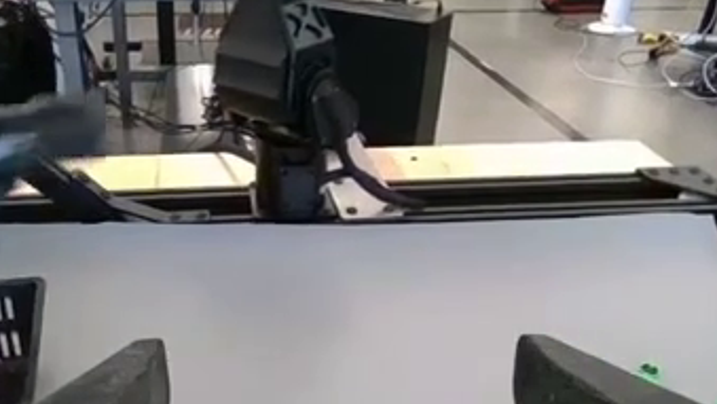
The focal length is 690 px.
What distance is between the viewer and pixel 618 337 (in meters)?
0.45

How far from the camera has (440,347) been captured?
1.403 feet

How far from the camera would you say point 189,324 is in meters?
0.42

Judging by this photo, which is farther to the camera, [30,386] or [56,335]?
[56,335]

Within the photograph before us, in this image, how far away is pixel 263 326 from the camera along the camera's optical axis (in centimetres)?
43.0

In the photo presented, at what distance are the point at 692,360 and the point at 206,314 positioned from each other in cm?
30.3

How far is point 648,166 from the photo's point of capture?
670 mm

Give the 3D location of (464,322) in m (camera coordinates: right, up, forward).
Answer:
(0.067, -0.079, 0.454)

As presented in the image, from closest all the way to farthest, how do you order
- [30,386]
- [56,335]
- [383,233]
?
[30,386] → [56,335] → [383,233]

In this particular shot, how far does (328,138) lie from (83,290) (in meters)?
0.20

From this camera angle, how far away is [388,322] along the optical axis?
17.59 inches

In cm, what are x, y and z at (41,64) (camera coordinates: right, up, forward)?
(-87.3, 37.9, 183.7)

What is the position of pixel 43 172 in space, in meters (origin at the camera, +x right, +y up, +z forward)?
(-0.234, 0.023, 0.491)

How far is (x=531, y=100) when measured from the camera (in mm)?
3413

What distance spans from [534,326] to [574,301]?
4.6cm

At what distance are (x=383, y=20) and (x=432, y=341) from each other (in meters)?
2.13

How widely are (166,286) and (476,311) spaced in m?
0.21

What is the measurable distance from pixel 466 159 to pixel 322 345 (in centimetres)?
32.1

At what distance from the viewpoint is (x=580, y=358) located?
0.320ft

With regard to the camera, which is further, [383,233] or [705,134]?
[705,134]

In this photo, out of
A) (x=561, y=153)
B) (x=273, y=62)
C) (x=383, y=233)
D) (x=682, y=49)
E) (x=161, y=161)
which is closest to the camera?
(x=273, y=62)

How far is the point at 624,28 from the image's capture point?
4418mm

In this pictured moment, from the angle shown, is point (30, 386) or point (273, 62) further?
point (273, 62)
